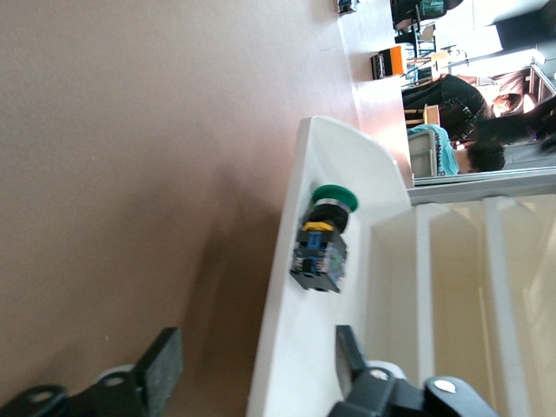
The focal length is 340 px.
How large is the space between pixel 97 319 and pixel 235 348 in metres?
0.146

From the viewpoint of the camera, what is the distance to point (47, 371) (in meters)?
0.169

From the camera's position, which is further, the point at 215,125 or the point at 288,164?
the point at 288,164

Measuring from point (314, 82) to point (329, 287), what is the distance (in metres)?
0.379

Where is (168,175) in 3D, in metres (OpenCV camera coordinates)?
(-0.083, -0.027, 0.248)

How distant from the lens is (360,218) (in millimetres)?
393

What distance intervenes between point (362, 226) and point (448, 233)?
0.106 metres

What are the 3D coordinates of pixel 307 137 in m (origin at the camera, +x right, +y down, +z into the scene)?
(0.021, -0.060, 0.270)

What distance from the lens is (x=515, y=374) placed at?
27.0cm

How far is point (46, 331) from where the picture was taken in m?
0.170

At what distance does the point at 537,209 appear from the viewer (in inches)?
13.68

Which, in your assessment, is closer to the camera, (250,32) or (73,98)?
(73,98)

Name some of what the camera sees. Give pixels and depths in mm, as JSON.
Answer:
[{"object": "button", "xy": [323, 241], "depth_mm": 232}]

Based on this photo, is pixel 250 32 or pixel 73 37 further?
pixel 250 32

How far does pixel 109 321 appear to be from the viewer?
0.200 m

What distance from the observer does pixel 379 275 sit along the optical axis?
397 millimetres

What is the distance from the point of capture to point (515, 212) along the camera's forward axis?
0.348 m

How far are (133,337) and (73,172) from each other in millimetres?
108
